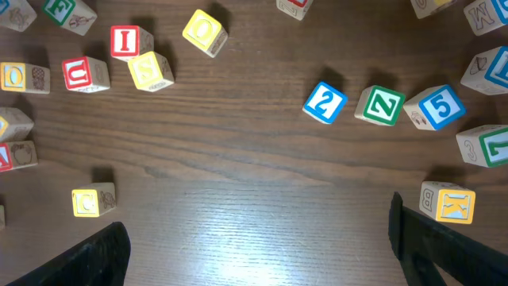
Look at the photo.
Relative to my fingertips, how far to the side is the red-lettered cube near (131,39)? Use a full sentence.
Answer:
To be in line with the red-lettered cube near (131,39), the fingertips should slide 12.0 centimeters left.
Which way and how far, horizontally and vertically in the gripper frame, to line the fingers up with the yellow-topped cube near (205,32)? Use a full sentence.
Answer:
To line the gripper up with the yellow-topped cube near (205,32) in its own frame, it should move 4.5 centimeters left and 6.4 centimeters up.
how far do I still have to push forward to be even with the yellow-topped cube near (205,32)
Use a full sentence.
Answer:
Measured along the approach axis, the fingertips are short of the yellow-topped cube near (205,32) by 19.3 centimeters.
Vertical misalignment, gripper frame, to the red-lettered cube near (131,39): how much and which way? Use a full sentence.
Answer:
To line the gripper up with the red-lettered cube near (131,39) in its own frame, it must move 5.8 centimeters up.
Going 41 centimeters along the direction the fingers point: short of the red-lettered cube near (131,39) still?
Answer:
No.
